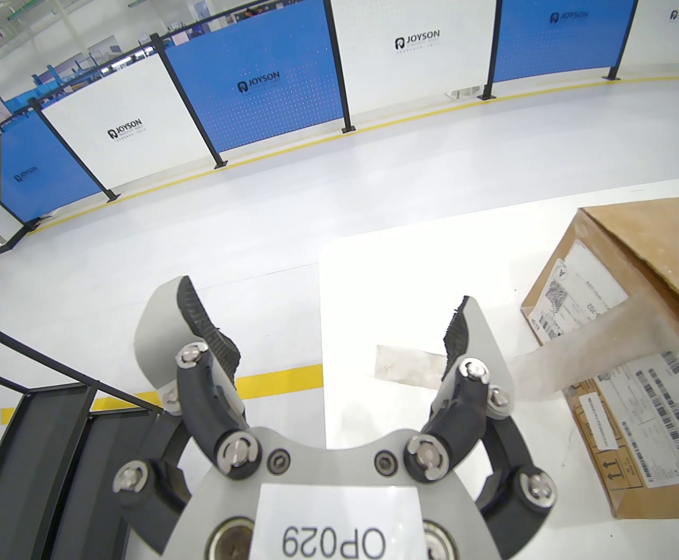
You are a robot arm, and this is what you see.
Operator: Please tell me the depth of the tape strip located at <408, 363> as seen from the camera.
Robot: 1.1 ft
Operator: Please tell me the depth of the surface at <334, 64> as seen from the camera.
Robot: 7.2 ft
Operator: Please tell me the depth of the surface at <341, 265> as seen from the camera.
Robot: 1.5 ft
